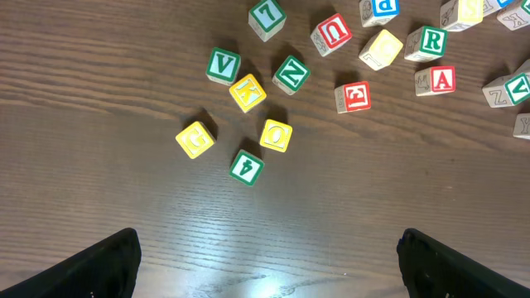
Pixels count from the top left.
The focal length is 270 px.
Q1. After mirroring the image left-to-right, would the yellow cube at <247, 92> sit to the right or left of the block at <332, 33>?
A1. Right.

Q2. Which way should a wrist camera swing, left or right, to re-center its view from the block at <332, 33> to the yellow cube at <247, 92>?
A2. Left.

